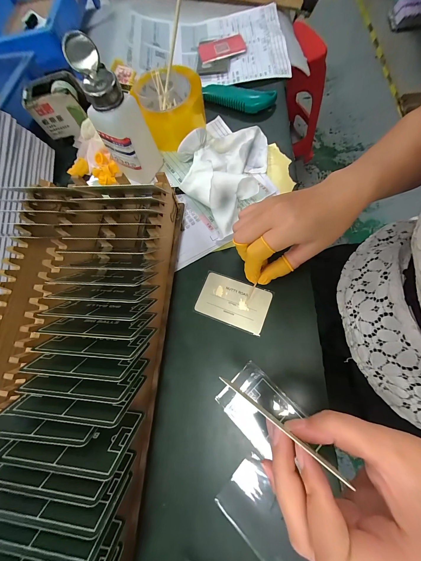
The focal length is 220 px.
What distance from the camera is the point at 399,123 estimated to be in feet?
0.928

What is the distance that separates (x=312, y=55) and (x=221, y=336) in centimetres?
105.2

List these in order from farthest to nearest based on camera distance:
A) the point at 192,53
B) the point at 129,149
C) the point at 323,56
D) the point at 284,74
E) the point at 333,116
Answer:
1. the point at 333,116
2. the point at 323,56
3. the point at 192,53
4. the point at 284,74
5. the point at 129,149

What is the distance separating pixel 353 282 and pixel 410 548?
31.2 cm

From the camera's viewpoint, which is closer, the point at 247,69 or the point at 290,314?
the point at 290,314

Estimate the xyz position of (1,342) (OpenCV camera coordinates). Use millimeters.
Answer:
(-246, 73, 263)

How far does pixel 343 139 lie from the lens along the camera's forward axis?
3.926 feet

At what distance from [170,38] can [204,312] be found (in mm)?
550

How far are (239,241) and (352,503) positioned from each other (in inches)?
8.59

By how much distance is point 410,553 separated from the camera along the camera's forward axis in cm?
10.2

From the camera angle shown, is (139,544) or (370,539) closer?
(370,539)

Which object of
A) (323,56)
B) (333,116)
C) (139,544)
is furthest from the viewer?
(333,116)

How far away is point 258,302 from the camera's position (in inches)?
10.64

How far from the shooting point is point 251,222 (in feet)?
0.761

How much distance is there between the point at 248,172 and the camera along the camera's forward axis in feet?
1.085

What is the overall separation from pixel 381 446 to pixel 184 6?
776mm

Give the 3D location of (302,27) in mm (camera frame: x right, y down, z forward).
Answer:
(278, -767, 676)

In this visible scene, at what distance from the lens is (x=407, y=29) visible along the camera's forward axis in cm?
130.9

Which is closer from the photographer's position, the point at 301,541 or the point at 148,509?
the point at 301,541

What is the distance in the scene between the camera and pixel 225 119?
1.216 ft

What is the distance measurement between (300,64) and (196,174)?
33.2cm

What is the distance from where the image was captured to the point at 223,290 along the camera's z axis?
0.282 m

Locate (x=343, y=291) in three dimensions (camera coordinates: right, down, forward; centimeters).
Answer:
(22.1, 1.8, 36.9)
